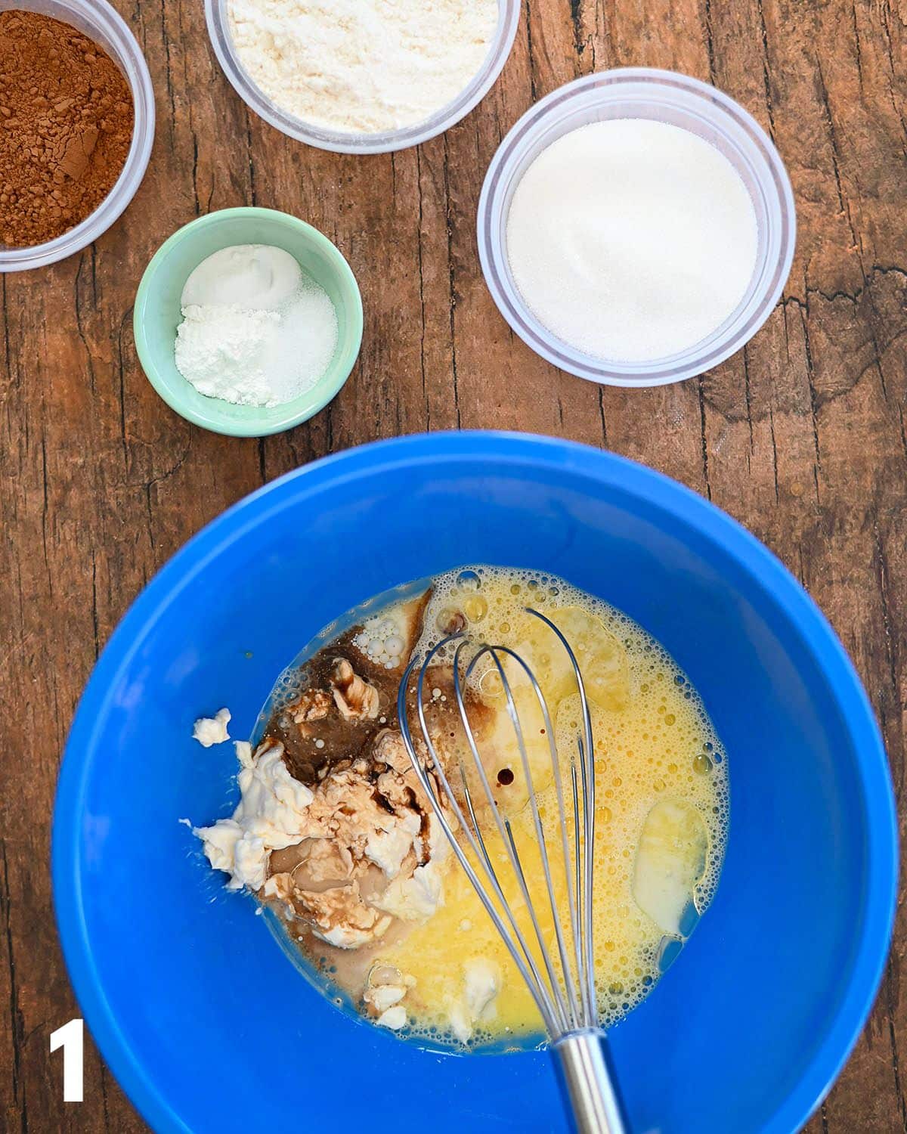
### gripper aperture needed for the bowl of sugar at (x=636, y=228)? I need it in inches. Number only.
4.6

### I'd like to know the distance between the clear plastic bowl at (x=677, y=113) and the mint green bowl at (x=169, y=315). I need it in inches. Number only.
7.9

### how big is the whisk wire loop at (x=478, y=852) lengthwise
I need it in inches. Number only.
5.2

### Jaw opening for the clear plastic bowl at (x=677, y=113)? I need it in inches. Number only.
4.6

